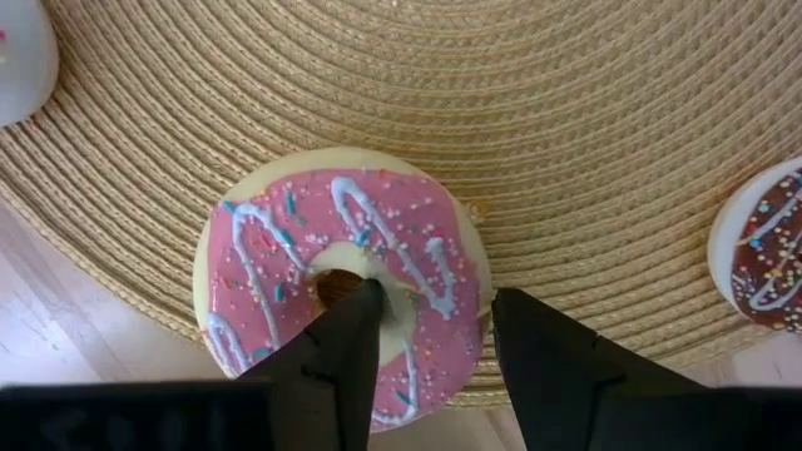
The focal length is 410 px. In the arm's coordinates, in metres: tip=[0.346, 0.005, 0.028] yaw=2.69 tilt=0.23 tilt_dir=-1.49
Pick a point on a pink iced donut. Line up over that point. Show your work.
Pink iced donut: pixel (338, 269)
Spot straight below the gripper: (441, 300)
Offset right in the picture ≈ -0.026 m
Offset up in the picture ≈ 0.010 m
Picture right, in the arm's axes = (cos(yaw), sin(yaw)) = (cos(2.69), sin(2.69)) = (-0.900, 0.436)
Picture up, in the arm's axes = (-sin(yaw), cos(yaw)) = (-0.436, -0.900)
Move = offset right × picture right + offset up × picture up = -0.026 × (-0.900, 0.436) + 0.010 × (-0.436, -0.900) = (0.019, -0.020) m
New position = tip + move = (0.346, 0.005) + (0.019, -0.020) = (0.365, -0.015) m
Distance to move = √(0.019² + (-0.020)²) = 0.028 m
Lined up before moving (within 0.02 m)? 0.028 ≥ 0.02, so no
